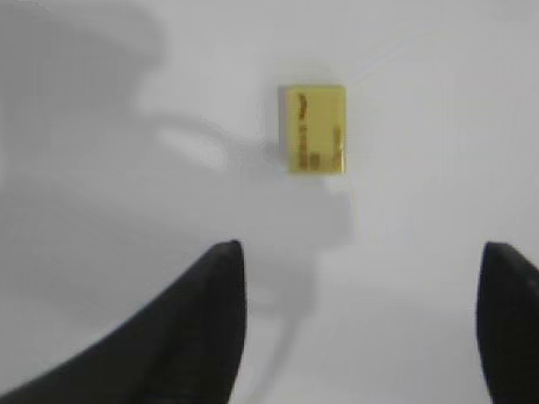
Operator: I need the distance from the fingertips to the eraser at pixel <315, 128>.
Robot: 0.094 m
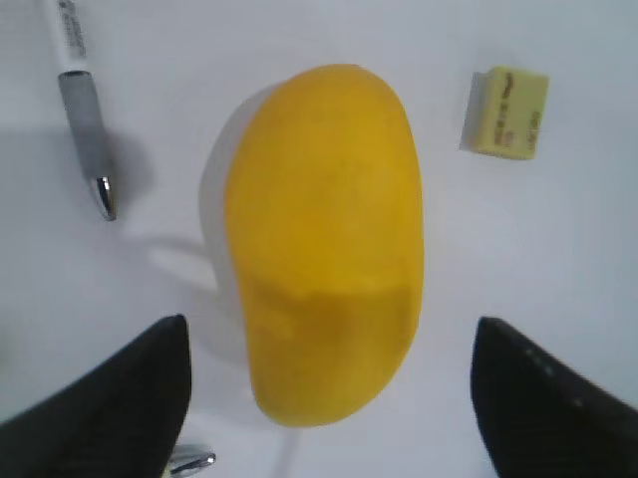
Operator: I need the distance from the fingertips to the mango at pixel <324, 238>.
Robot: 0.037 m
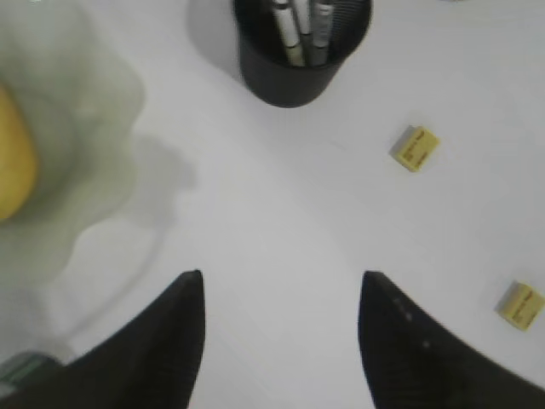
Operator: I need the distance from the fingertips to the pen holder at pixel <303, 59>.
Robot: 0.227 m
